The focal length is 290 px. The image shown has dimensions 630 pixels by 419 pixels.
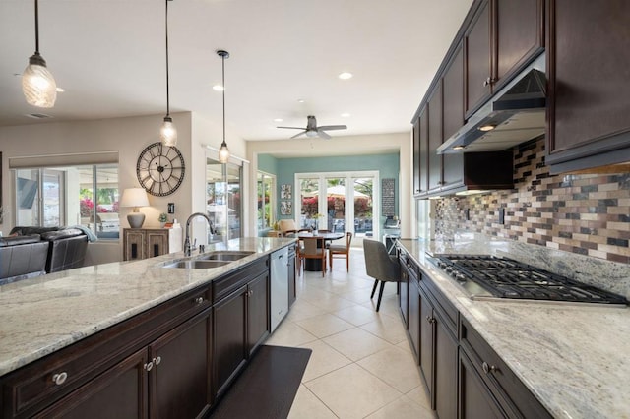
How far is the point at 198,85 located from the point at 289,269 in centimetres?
266

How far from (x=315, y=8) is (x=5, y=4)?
7.98ft

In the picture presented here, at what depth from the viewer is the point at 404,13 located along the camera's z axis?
2.43 meters

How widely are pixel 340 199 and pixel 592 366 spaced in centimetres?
799

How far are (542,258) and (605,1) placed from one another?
131 centimetres

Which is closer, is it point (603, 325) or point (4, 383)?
point (4, 383)

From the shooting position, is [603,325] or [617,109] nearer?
[617,109]

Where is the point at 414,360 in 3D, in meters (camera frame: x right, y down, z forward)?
(0.83, 1.26, 2.44)

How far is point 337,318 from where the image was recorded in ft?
11.1

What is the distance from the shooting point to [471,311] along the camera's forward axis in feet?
3.60

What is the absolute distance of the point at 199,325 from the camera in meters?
1.60

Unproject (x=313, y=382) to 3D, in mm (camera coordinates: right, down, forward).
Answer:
(-11, 1284, 2180)

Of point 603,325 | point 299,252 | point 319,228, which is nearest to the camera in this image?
point 603,325

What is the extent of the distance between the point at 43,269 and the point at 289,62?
4.35 metres

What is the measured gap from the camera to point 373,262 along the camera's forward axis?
3.58 metres

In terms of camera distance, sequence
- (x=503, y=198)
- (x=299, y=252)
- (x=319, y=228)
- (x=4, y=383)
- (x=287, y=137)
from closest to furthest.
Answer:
1. (x=4, y=383)
2. (x=503, y=198)
3. (x=299, y=252)
4. (x=287, y=137)
5. (x=319, y=228)

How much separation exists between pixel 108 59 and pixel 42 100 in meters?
2.08

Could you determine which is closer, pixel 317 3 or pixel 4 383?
pixel 4 383

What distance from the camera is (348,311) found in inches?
142

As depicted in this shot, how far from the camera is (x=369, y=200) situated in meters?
8.52

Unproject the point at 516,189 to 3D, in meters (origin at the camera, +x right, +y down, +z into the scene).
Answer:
(1.40, -0.14, 2.04)

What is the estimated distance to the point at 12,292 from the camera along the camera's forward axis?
4.33 ft

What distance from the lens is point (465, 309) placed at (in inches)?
44.3
